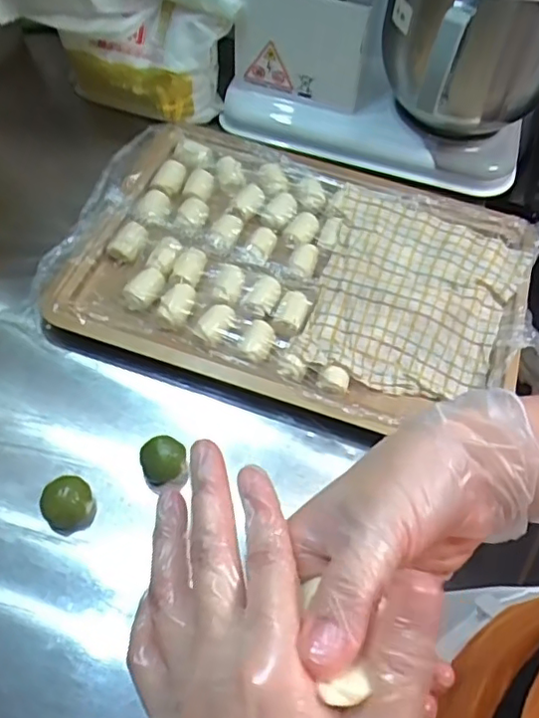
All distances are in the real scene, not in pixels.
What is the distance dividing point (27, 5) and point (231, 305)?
19.06 inches

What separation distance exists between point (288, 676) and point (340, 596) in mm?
28

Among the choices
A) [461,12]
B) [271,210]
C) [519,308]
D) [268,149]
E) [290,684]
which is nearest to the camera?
[290,684]

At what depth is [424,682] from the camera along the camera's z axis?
0.598ft

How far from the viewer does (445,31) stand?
56.5 cm

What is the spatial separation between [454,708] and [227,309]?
1.327 feet

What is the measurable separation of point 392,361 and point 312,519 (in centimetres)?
40.2

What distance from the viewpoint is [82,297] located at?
624 millimetres

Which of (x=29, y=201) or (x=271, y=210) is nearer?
(x=271, y=210)

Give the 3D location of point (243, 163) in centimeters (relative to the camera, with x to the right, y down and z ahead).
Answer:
(-3.4, -25.0, 75.8)

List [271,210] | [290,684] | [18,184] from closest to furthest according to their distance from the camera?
[290,684]
[271,210]
[18,184]

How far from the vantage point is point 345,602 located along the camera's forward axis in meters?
0.188

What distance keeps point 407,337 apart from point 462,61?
29.3cm

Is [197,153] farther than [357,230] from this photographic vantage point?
Yes

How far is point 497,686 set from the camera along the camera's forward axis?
324 millimetres

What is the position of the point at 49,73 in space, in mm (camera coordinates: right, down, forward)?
(-394, -513, 1068)

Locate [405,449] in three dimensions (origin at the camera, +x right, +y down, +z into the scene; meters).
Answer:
(0.052, 0.035, 0.229)

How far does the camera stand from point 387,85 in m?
0.792

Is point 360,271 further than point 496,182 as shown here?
No

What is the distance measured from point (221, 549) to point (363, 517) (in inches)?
2.01

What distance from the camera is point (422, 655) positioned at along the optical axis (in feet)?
0.602

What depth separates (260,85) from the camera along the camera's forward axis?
809mm

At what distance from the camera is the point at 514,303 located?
2.113 ft
